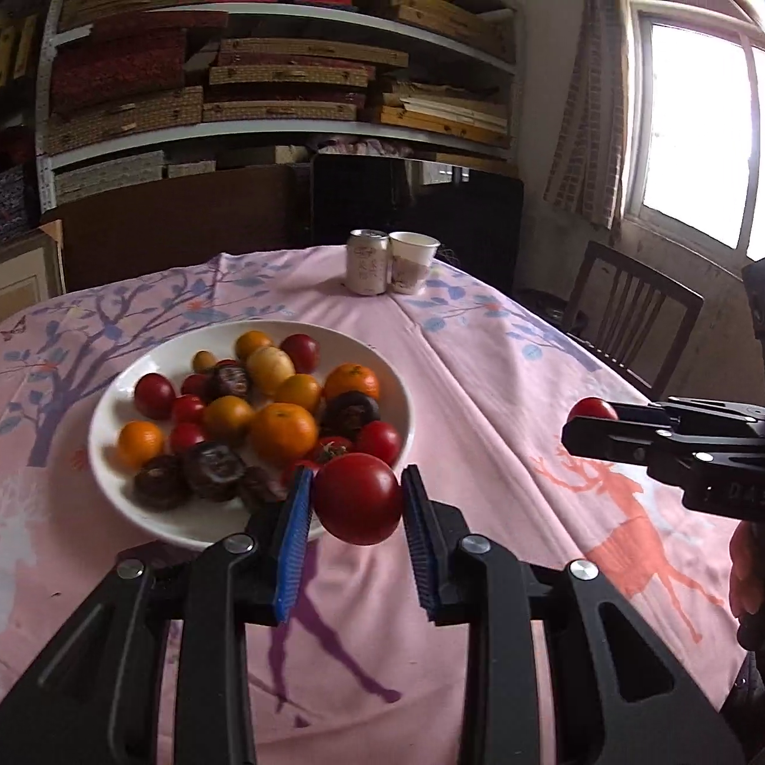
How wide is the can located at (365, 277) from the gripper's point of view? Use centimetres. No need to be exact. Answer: 6 centimetres.
